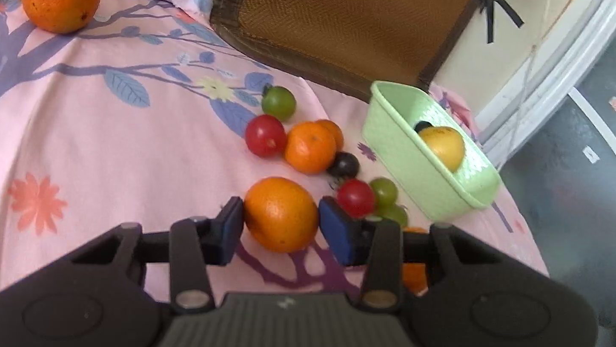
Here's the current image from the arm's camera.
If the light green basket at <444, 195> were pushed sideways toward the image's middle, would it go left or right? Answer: Left
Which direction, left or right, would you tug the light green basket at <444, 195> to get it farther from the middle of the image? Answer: Right
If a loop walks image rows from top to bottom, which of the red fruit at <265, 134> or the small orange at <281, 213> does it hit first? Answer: The red fruit
